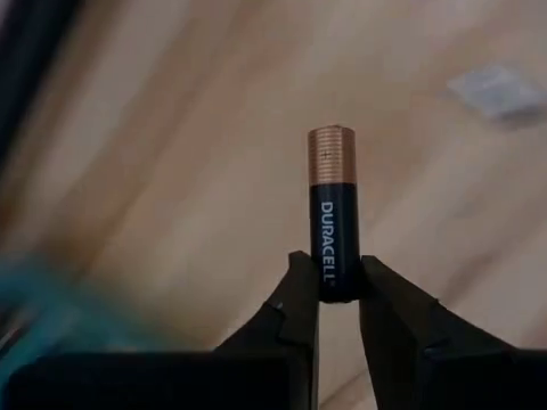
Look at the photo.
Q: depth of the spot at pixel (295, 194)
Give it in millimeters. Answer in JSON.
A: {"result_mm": 197}
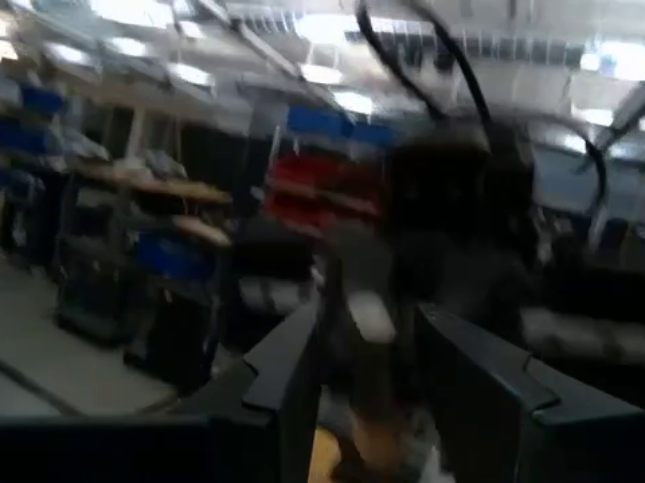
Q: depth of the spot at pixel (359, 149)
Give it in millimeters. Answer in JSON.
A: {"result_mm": 3677}
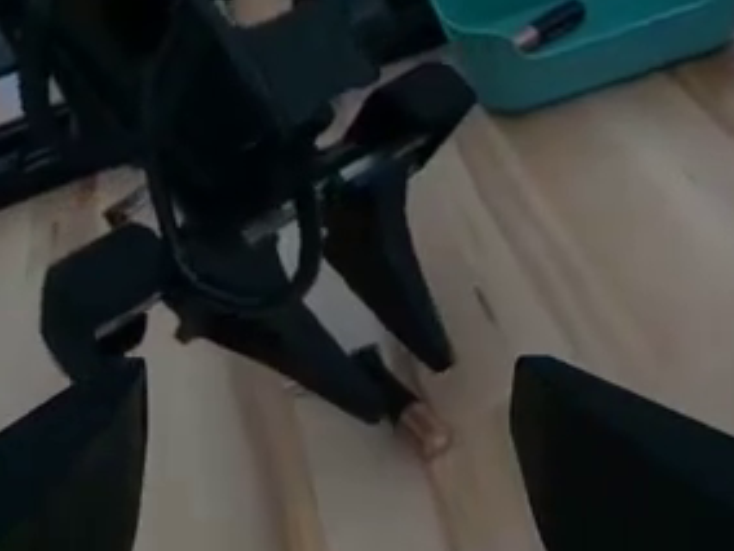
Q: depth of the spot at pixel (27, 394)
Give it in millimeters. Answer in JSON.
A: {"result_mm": 401}
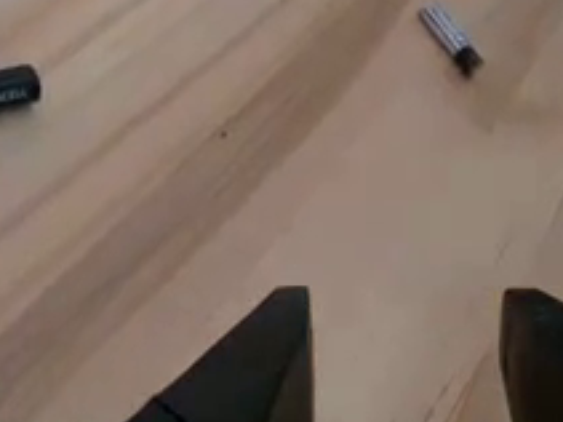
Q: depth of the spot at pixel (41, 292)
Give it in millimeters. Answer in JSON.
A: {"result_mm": 279}
